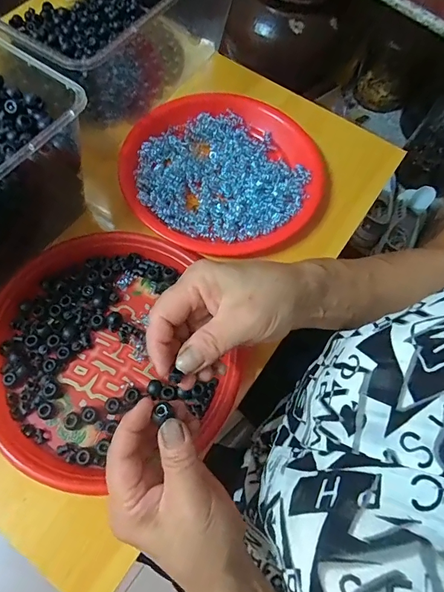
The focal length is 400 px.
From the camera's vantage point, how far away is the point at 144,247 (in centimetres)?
40.4

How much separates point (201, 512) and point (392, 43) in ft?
3.86

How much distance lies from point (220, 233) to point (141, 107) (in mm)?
216

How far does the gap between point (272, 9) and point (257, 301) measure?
0.98m

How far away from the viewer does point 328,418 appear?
0.834 ft

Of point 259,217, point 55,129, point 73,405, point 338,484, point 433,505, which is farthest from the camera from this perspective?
point 259,217

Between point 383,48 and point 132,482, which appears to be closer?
point 132,482

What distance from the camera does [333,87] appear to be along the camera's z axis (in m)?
1.23

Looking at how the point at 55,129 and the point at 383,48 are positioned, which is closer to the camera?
the point at 55,129

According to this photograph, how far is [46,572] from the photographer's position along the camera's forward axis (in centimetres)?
30.9

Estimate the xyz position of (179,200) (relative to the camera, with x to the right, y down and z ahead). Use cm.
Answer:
(-5.0, -10.8, 44.4)

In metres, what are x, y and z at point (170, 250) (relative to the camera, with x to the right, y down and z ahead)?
(-0.055, -0.047, 0.406)

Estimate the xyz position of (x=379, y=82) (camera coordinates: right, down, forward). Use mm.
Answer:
(449, -615, 1174)

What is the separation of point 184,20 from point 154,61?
587 millimetres

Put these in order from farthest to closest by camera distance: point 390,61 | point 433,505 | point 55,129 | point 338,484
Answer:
point 390,61
point 55,129
point 338,484
point 433,505

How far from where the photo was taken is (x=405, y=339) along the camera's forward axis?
23.8 cm

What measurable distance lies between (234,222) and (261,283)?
0.20 metres

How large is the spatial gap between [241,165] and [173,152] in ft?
0.27

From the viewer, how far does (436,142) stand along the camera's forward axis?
1000 millimetres

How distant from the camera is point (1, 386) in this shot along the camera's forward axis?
34.6cm

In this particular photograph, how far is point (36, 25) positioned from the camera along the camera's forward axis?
20.71 inches

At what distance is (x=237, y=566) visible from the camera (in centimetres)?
25.2
